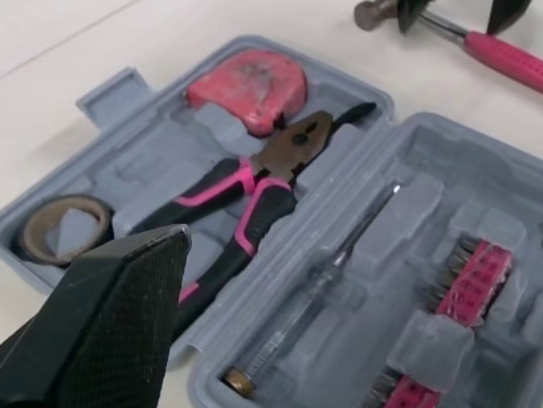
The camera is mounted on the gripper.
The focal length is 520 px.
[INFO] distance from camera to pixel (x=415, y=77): 33.9 cm.
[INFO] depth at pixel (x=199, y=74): 32.1 cm.
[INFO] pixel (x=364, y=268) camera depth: 24.0 cm.
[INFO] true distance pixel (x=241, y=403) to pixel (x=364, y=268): 8.1 cm.
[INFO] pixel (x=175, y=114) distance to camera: 31.4 cm.
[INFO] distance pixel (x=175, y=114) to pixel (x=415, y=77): 15.6 cm.
